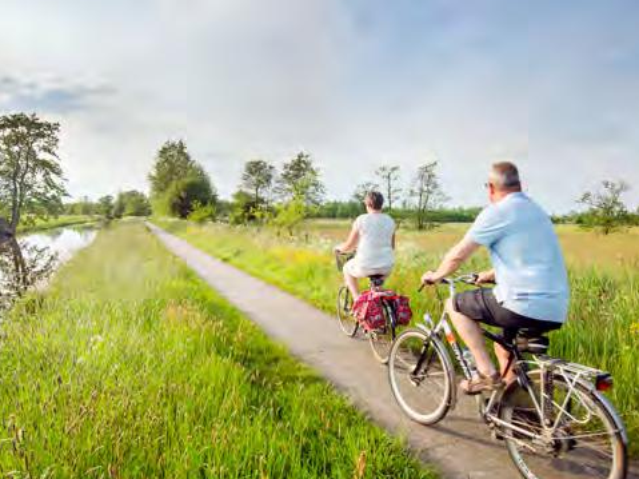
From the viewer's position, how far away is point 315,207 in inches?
963

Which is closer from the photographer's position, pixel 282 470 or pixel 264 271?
pixel 282 470

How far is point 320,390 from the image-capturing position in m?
4.45

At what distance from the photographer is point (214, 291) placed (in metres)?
10.8

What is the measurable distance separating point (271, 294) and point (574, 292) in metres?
6.70

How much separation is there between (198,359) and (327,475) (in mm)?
2323

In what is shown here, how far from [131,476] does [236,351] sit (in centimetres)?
307

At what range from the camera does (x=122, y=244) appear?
23.3m

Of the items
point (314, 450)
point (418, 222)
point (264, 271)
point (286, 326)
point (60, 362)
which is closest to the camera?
point (314, 450)

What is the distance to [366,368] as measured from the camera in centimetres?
541

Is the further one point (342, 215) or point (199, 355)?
point (342, 215)

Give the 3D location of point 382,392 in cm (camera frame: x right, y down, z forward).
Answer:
(72, 179, 461)

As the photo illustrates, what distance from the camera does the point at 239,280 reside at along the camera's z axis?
12.8 m

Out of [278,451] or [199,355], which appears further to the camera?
[199,355]

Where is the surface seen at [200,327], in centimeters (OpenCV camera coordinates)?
(-178, 133, 595)

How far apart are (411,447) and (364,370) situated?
78.6 inches

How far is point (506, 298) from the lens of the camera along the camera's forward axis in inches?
119

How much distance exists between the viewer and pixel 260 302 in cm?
961

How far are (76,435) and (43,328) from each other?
11.6 feet

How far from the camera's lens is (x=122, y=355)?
4481mm

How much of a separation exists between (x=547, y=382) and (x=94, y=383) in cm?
388

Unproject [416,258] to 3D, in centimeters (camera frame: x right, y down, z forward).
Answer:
(330, 67, 1384)

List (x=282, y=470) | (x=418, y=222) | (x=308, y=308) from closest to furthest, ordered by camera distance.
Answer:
(x=282, y=470)
(x=308, y=308)
(x=418, y=222)
